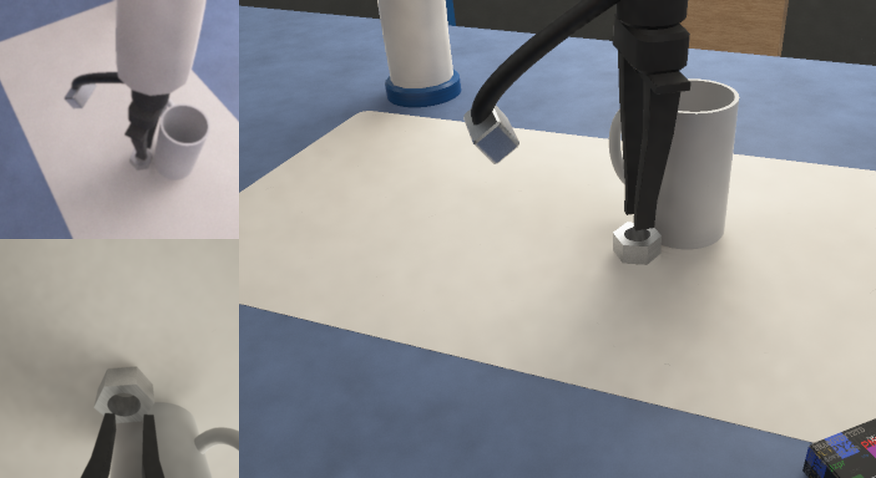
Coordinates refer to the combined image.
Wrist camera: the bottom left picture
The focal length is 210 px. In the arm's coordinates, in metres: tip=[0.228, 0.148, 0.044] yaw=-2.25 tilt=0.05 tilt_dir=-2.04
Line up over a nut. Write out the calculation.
Nut: pixel (128, 384)
Going straight down, the gripper lands at: (130, 388)
Gap right in the image ≈ 0.000 m
Gap up in the image ≈ 0.019 m
Image right, in the arm's axes = (cos(yaw), sin(yaw)) = (cos(-2.25), sin(-2.25)) = (-0.628, -0.778)
Image up, in the arm's axes = (-sin(yaw), cos(yaw)) = (0.778, -0.628)
Move = gap right × image right + gap up × image up = 0.000 × (-0.628, -0.778) + 0.019 × (0.778, -0.628) = (0.015, -0.012) m
Goal = tip + move = (0.228, 0.148) + (0.015, -0.012) = (0.243, 0.136) m
Length of the move = √(0.015² + (-0.012)²) = 0.019 m
Already lined up (within 0.02 m)? 0.019 < 0.02, so yes
